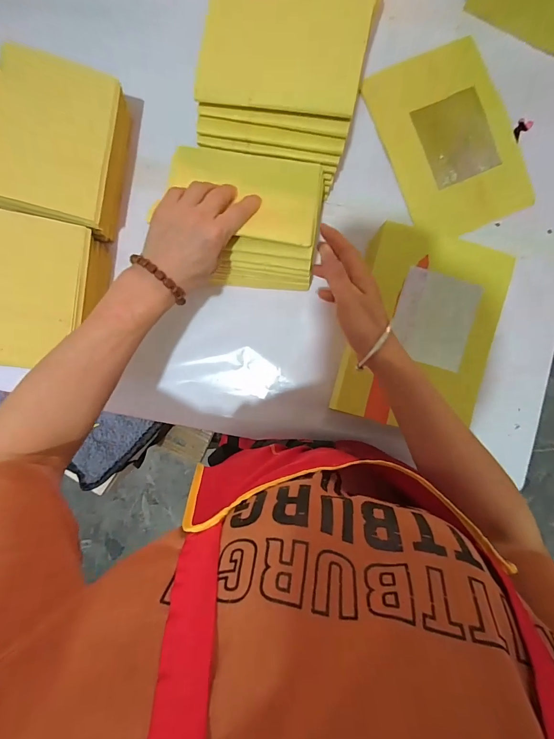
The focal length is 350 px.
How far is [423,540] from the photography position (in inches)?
7.76

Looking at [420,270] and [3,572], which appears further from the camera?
[420,270]

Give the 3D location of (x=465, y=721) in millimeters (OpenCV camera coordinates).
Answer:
(74, 138, 136)

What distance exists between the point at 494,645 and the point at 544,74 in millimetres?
604

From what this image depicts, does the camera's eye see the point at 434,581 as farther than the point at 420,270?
No

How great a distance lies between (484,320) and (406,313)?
0.290 ft

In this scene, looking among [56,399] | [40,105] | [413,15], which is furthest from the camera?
[413,15]

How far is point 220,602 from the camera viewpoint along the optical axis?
6.58 inches

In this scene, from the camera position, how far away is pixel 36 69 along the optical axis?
1.235ft

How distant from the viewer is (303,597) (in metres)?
0.168

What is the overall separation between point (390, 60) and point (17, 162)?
47.4 centimetres

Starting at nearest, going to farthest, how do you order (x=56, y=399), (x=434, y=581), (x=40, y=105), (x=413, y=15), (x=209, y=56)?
1. (x=434, y=581)
2. (x=56, y=399)
3. (x=209, y=56)
4. (x=40, y=105)
5. (x=413, y=15)

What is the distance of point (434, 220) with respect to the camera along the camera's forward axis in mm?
446

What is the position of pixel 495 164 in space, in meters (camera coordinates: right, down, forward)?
(0.282, -0.264, 0.448)

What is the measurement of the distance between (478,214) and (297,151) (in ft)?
0.819

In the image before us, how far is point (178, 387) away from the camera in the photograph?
462 mm

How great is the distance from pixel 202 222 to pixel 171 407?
0.252 metres

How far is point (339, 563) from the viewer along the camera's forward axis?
18.4 centimetres

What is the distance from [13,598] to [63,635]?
0.046 metres

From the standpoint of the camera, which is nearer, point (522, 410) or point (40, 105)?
point (40, 105)

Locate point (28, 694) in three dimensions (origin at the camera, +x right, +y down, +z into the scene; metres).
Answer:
(-0.101, 0.132, 0.141)

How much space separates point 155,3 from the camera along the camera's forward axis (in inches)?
18.09

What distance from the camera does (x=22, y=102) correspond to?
1.233 ft
